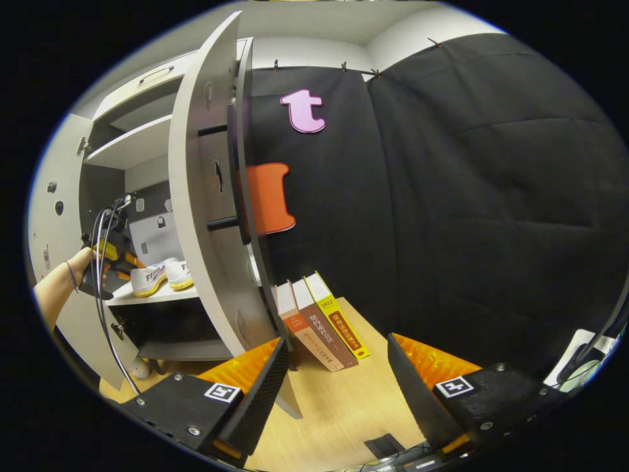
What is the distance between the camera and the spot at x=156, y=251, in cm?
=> 59 cm
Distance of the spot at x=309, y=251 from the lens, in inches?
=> 34 in
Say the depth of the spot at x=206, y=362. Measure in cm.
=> 52 cm
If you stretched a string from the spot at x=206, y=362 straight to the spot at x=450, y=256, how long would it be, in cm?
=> 105 cm
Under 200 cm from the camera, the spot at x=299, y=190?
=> Yep
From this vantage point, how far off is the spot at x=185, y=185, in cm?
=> 13 cm
